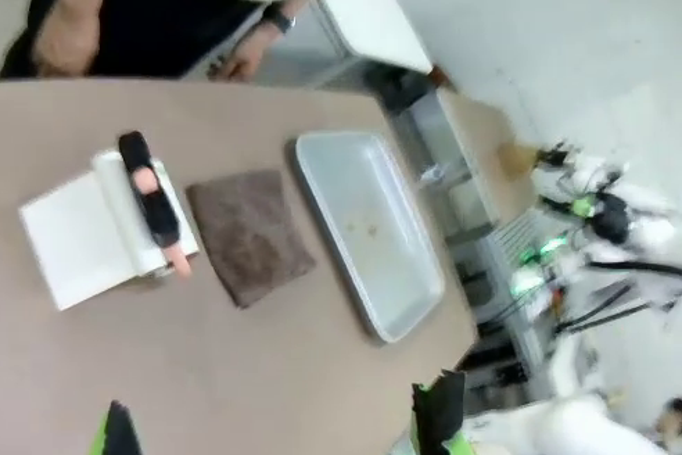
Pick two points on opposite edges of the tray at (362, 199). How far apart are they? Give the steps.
Physical size ≈ 36.9 cm
Edge pixels: (331, 132), (419, 322)
Apparent size = √((419 − 331)² + (322 − 132)²) = 209 px
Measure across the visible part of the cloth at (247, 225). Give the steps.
Physical size ≈ 15.2 cm
Edge pixels: (229, 178), (273, 289)
Apparent size = √((273 − 229)² + (289 − 178)²) = 119 px
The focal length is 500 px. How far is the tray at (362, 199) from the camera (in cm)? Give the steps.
Depth = focal length × physical size / apparent size = 500 × 36.9 / 209 = 88.3 cm
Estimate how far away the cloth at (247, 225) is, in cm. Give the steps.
Depth = focal length × physical size / apparent size = 500 × 15.2 / 119 = 63.9 cm
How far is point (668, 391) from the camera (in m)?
3.015
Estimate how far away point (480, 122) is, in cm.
228.7
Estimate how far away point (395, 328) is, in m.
0.806
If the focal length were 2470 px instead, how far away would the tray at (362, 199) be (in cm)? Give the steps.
Depth = focal length × physical size / apparent size = 2470 × 36.9 / 209 = 436.1 cm
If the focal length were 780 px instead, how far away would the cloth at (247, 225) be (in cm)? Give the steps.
Depth = focal length × physical size / apparent size = 780 × 15.2 / 119 = 99.6 cm
